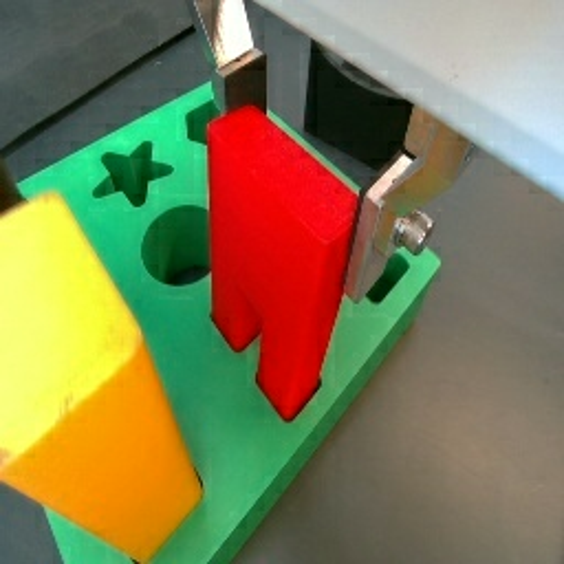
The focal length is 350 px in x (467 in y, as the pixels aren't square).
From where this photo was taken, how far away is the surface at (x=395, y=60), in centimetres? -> 7.0
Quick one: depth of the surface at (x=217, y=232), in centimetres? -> 15.9
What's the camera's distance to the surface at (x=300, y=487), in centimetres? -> 20.3
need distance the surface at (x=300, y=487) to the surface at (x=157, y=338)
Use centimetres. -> 10.6
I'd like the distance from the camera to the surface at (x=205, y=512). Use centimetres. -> 15.1
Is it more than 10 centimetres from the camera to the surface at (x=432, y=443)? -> Yes
